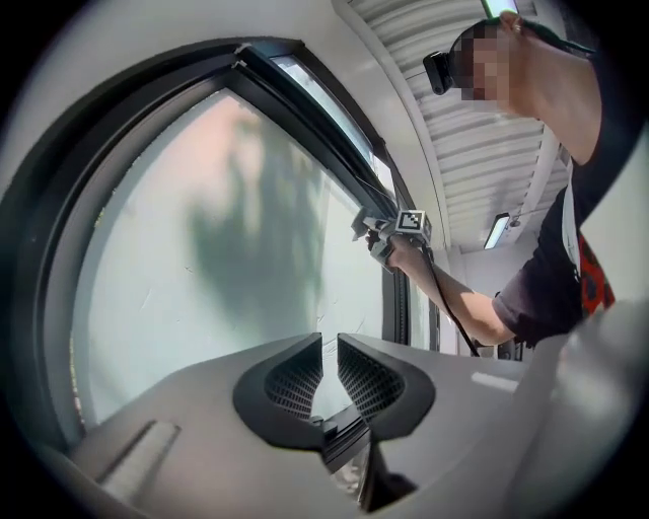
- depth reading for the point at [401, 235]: 0.353 m
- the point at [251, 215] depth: 0.257 m
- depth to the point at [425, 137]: 0.976 m
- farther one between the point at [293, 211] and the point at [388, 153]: The point at [388, 153]
